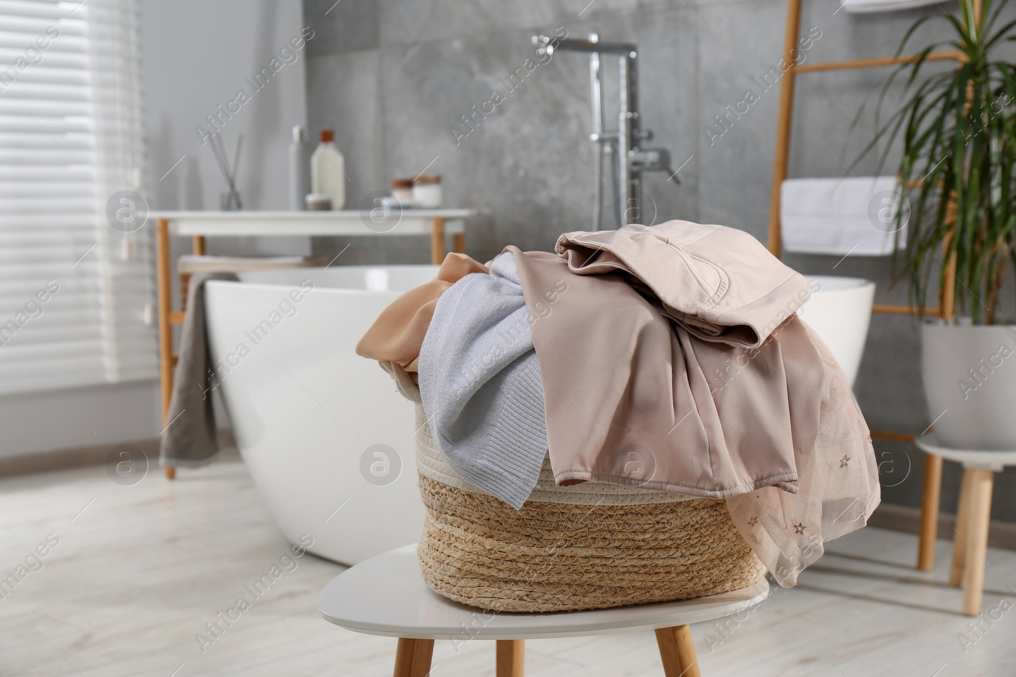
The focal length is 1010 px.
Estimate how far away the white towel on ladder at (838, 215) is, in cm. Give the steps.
Opposite edges: (780, 210), (896, 210)
Actual span ≈ 28.0 cm
Span in the image = 896 − 780 = 116 px
Depth = focal length × actual span ÷ span in the image = 1010 × 28.0 ÷ 116 = 243.8 cm
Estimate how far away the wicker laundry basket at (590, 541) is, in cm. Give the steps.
Opposite edges: (420, 538), (762, 573)
Actual span ≈ 32.4 cm
Span in the image = √((762 − 420)² + (573 − 538)²) = 344 px
Depth = focal length × actual span ÷ span in the image = 1010 × 32.4 ÷ 344 = 95.1 cm
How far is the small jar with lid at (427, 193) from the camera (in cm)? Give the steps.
Opposite edges: (427, 174), (427, 207)
Actual span ≈ 10.5 cm
Span in the image = 207 − 174 = 33 px
Depth = focal length × actual span ÷ span in the image = 1010 × 10.5 ÷ 33 = 321.4 cm
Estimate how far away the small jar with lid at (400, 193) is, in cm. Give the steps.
Opposite edges: (402, 178), (402, 208)
Actual span ≈ 9.6 cm
Span in the image = 208 − 178 = 30 px
Depth = focal length × actual span ÷ span in the image = 1010 × 9.6 ÷ 30 = 323.2 cm
